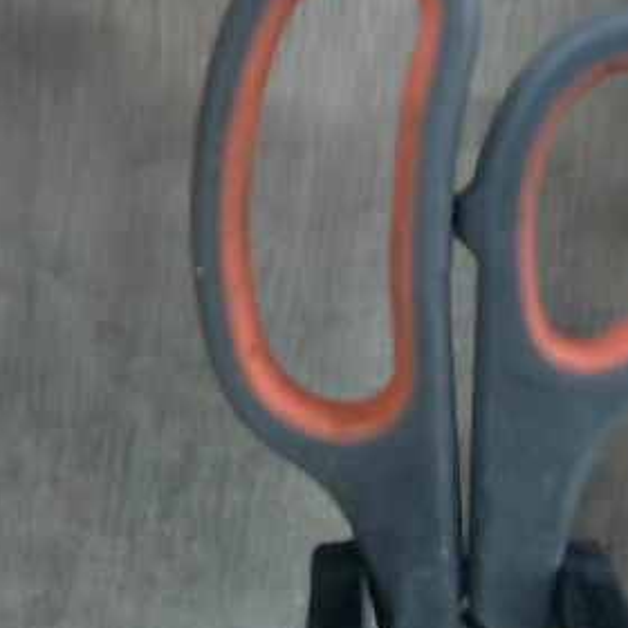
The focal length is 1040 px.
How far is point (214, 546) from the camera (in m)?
0.19
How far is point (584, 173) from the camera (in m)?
0.19
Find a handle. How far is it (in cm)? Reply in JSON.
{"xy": [380, 449], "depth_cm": 14.0}
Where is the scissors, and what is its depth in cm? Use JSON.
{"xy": [463, 611], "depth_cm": 14.8}
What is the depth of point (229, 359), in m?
0.14
